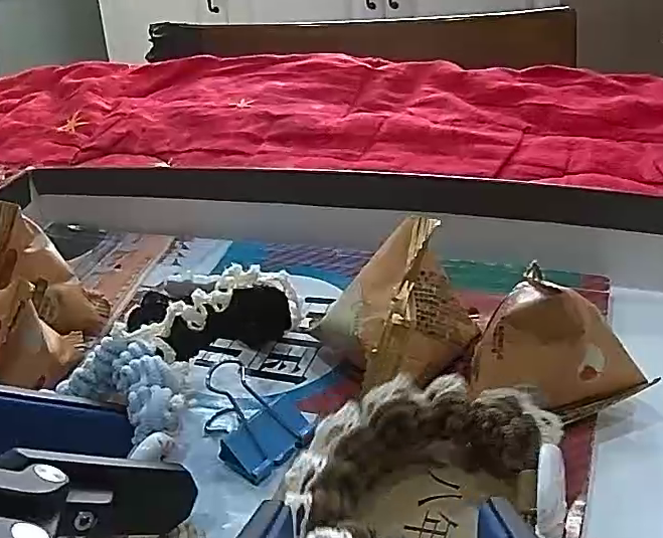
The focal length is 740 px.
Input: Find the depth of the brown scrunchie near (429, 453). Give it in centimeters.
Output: 19.9 centimeters.
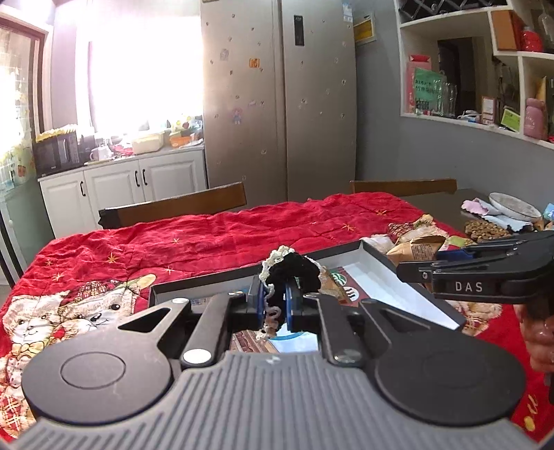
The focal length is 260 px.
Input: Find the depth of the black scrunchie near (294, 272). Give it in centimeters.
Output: 15.0 centimeters.
